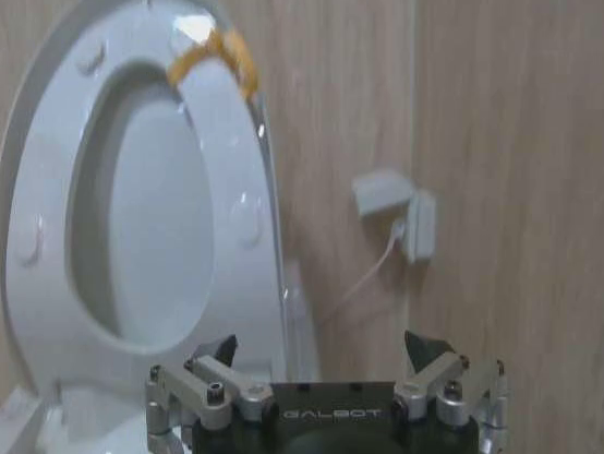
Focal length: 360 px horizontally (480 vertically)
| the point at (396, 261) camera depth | 83 centimeters. |
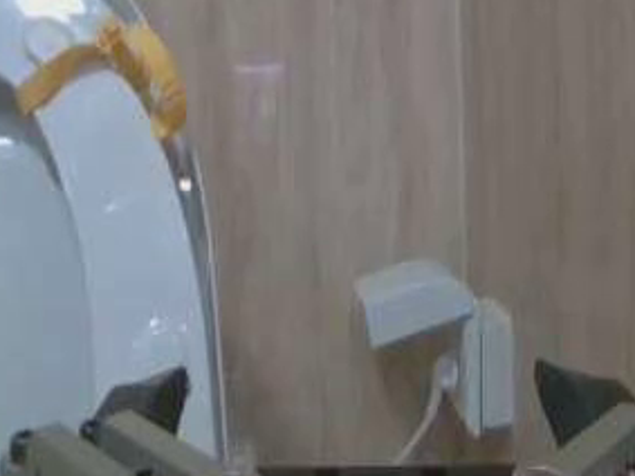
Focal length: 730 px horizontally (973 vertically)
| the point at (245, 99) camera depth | 86 centimeters. |
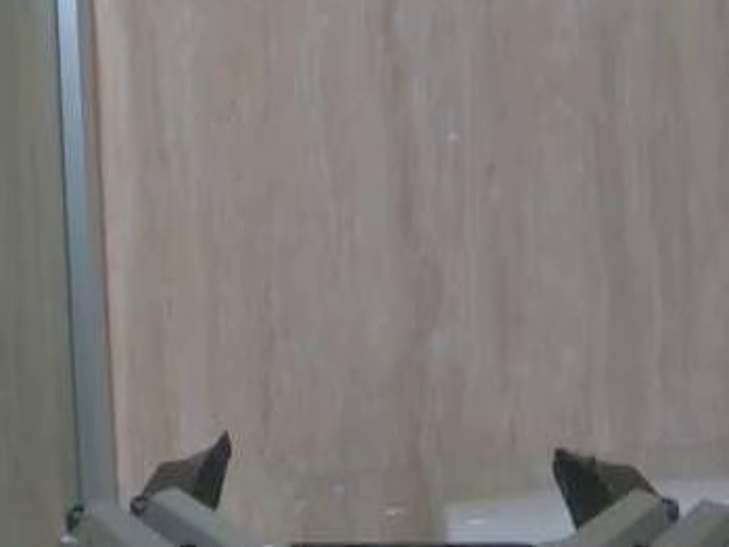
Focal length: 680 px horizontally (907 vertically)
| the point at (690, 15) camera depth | 81 centimeters. |
